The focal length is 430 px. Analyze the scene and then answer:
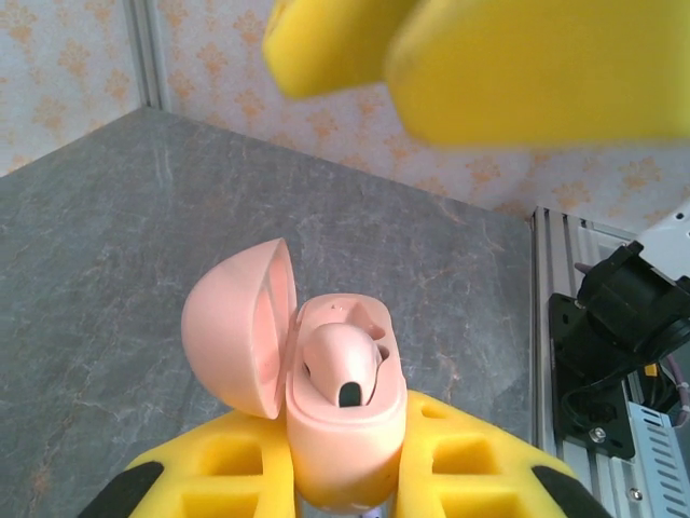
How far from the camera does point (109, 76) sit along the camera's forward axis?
71.1 centimetres

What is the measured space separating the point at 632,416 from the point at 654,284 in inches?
6.34

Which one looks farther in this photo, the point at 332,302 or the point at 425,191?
the point at 425,191

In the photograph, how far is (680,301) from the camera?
1.089 ft

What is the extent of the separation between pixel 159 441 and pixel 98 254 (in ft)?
0.809

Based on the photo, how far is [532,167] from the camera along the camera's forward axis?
2.171 ft

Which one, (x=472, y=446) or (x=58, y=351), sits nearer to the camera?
(x=472, y=446)

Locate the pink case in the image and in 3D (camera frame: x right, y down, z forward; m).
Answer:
[334, 416], at (-0.001, 0.023, 0.063)

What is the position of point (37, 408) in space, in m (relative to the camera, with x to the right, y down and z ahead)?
(-0.249, 0.122, 0.346)

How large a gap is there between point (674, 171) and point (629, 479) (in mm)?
450

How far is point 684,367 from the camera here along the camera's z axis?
1.600 ft

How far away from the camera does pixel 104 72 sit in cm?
69.9

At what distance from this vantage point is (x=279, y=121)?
761mm

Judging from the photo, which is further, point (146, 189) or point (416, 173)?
point (416, 173)

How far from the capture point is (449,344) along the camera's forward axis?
457 millimetres

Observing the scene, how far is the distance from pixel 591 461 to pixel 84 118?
2.716 ft

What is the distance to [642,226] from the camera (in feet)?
2.163

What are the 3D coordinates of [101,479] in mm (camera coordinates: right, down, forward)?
(-178, 164, 314)
